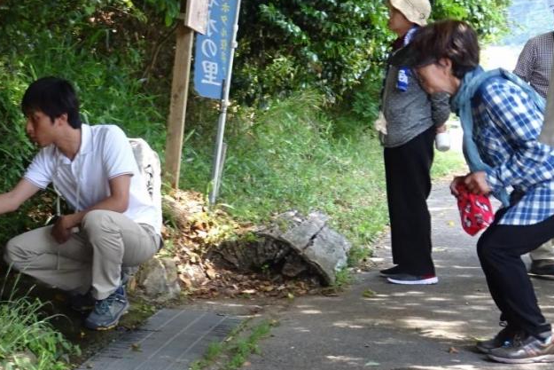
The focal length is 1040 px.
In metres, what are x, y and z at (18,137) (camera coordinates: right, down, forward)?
(-1.85, -0.34, 7.37)

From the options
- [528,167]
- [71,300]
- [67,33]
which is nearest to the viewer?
[528,167]

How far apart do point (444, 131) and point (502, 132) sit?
6.97 ft

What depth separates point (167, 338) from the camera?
18.6 ft

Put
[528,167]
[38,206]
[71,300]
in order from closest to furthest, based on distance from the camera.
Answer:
[528,167], [71,300], [38,206]

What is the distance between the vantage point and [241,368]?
516cm

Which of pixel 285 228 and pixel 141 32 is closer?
pixel 285 228

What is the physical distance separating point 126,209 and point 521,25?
49.5ft

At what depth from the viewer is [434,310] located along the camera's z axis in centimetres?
650

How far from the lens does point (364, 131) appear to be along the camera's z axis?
15840 mm

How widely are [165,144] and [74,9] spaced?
199 centimetres

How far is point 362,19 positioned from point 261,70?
123 cm

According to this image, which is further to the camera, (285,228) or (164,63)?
(164,63)

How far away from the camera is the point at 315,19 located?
36.4ft

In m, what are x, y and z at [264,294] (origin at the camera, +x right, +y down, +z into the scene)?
(-0.08, 0.73, 7.00)

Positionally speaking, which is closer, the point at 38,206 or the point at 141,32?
the point at 38,206

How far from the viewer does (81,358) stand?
522 cm

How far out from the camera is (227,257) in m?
7.45

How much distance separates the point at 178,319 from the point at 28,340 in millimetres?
1393

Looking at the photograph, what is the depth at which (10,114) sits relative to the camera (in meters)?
7.42

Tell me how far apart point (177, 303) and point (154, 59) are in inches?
190

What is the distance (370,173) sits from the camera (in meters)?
13.1

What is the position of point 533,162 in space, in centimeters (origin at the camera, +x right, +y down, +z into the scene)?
(124, -11, 509)
